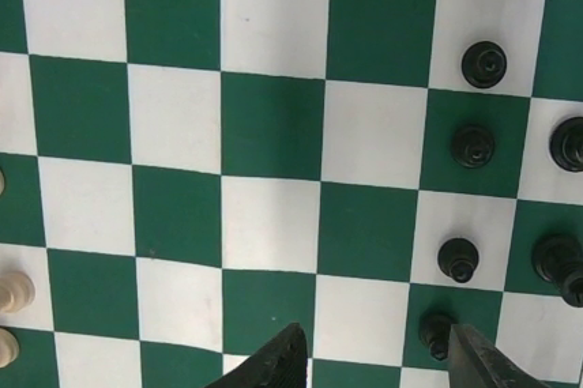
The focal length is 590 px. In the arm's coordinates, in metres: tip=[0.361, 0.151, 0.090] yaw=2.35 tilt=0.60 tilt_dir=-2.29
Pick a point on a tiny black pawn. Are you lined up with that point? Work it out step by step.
Tiny black pawn: pixel (485, 61)
Where the gripper would land, going straight down: (391, 253)
Error right in the picture ≈ 0.032 m
Error up in the picture ≈ 0.069 m
Picture right, in the arm's axes = (cos(yaw), sin(yaw)) = (cos(2.35), sin(2.35)) = (-0.703, 0.711)
Picture up, in the arm's axes = (-sin(yaw), cos(yaw)) = (-0.711, -0.703)
Move = error right × picture right + error up × picture up = 0.032 × (-0.703, 0.711) + 0.069 × (-0.711, -0.703) = (-0.072, -0.026) m
New position = tip + move = (0.361, 0.151) + (-0.072, -0.026) = (0.289, 0.125) m
Distance to move = √((-0.072)² + (-0.026)²) = 0.077 m
Lined up (within 0.02 m)? 0.077 ≥ 0.02, so no
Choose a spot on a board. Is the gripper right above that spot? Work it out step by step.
Board: pixel (233, 105)
Where the gripper would land, going straight down: (391, 253)
Error right in the picture ≈ -0.058 m
Error up in the picture ≈ 0.056 m
Picture right, in the arm's axes = (cos(yaw), sin(yaw)) = (cos(2.35), sin(2.35)) = (-0.703, 0.711)
Picture up, in the arm's axes = (-sin(yaw), cos(yaw)) = (-0.711, -0.703)
Move = error right × picture right + error up × picture up = -0.058 × (-0.703, 0.711) + 0.056 × (-0.711, -0.703) = (0.001, -0.081) m
New position = tip + move = (0.361, 0.151) + (0.001, -0.081) = (0.362, 0.070) m
Distance to move = √(0.001² + (-0.081)²) = 0.081 m
Lined up (within 0.02 m)? 0.081 ≥ 0.02, so no
